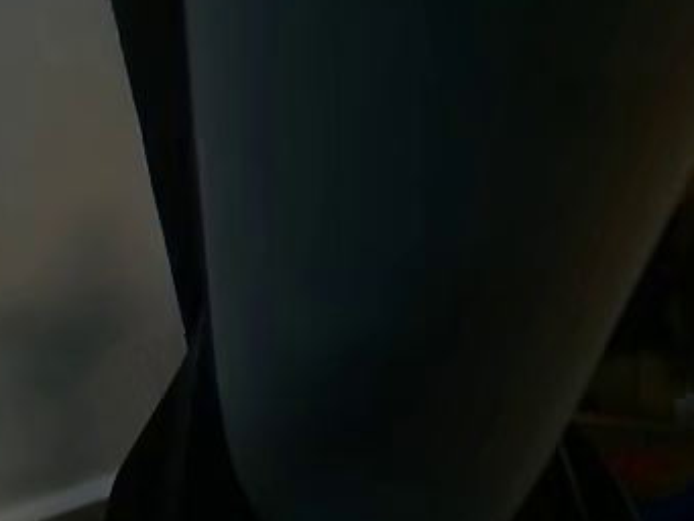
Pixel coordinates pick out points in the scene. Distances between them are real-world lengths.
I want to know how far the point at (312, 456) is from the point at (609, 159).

About 3.0cm.

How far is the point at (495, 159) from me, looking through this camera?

About 5.0cm.

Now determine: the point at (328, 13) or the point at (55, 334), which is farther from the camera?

The point at (55, 334).

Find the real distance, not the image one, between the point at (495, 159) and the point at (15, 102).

About 36.4cm.

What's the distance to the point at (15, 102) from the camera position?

About 37.0cm.

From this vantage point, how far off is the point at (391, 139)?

About 5.0cm.

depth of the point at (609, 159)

About 5.1cm.

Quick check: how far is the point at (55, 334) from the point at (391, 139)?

About 50.5cm.

